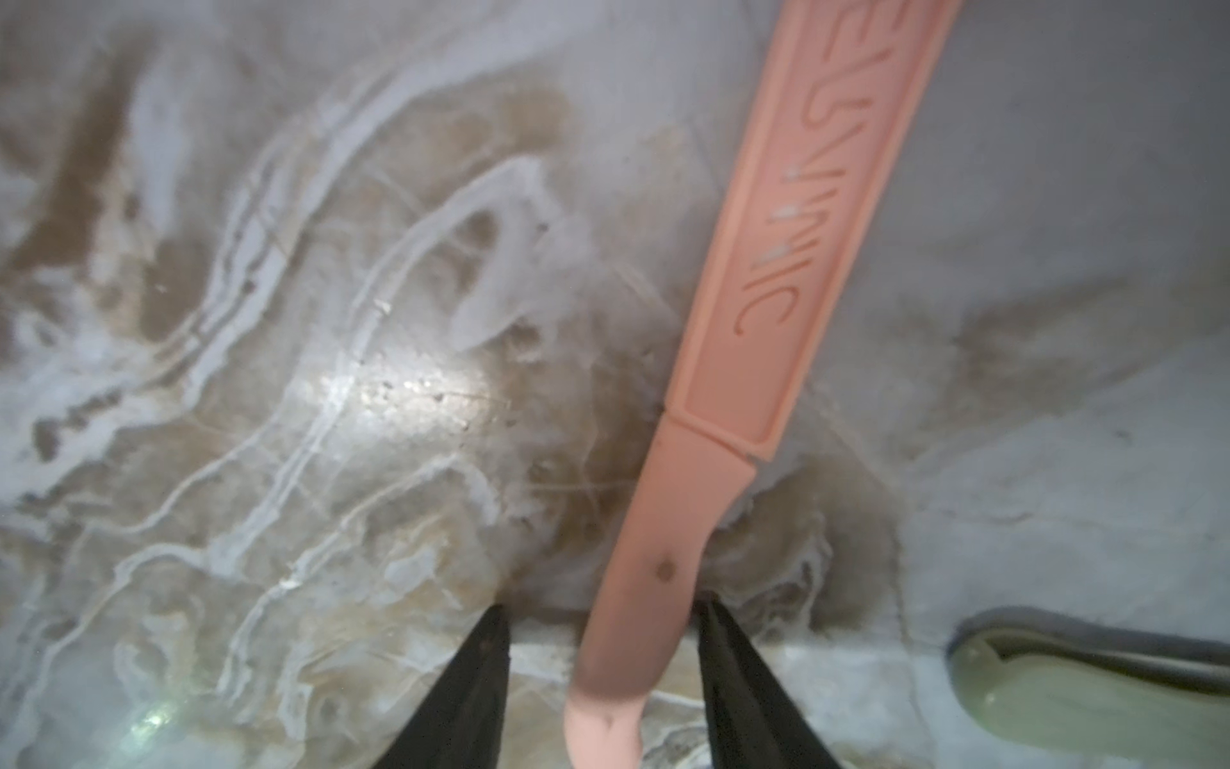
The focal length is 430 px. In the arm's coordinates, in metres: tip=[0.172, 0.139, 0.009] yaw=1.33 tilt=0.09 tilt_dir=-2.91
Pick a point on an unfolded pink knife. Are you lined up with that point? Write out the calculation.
Unfolded pink knife: at (783, 268)
Where the gripper would land: (609, 628)
Offset right in the image ≈ 0.025 m
Offset up in the image ≈ 0.074 m
Image right, in the arm's axes = (cos(yaw), sin(yaw)) = (cos(1.33), sin(1.33)) = (0.238, 0.971)
Image up, in the arm's axes = (-sin(yaw), cos(yaw)) = (-0.971, 0.238)
Move = offset right × image right + offset up × image up = 0.025 × (0.238, 0.971) + 0.074 × (-0.971, 0.238) = (-0.066, 0.042) m
Target = tip + move = (0.172, 0.139) + (-0.066, 0.042) = (0.106, 0.181) m
Length of the move = √((-0.066)² + 0.042²) = 0.078 m
Lined up (within 0.02 m)? 0.078 ≥ 0.02, so no
